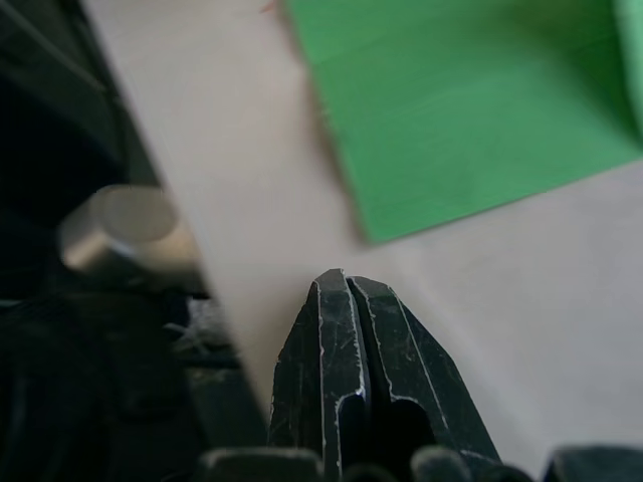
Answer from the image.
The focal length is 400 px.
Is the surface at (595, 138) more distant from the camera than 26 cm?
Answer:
No
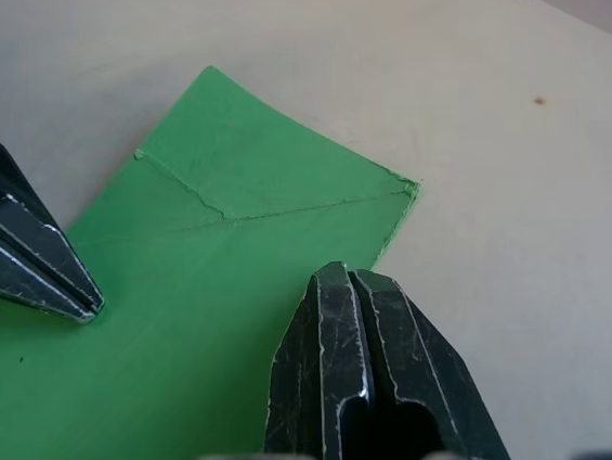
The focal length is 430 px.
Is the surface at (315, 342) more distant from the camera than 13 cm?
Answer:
No
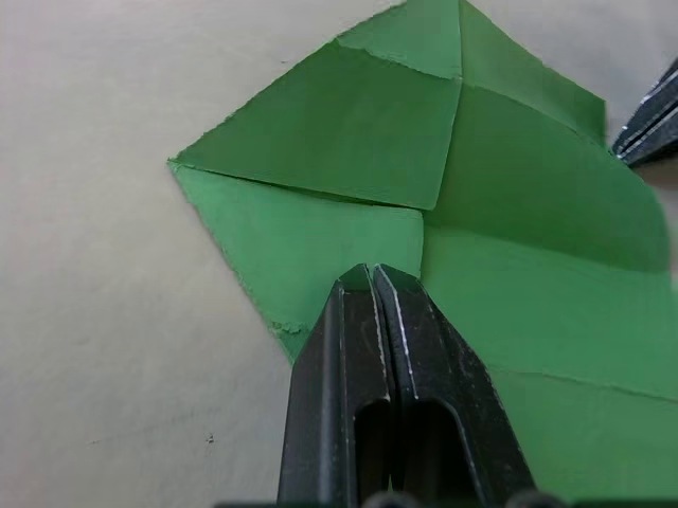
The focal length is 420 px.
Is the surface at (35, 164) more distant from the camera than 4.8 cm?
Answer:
Yes
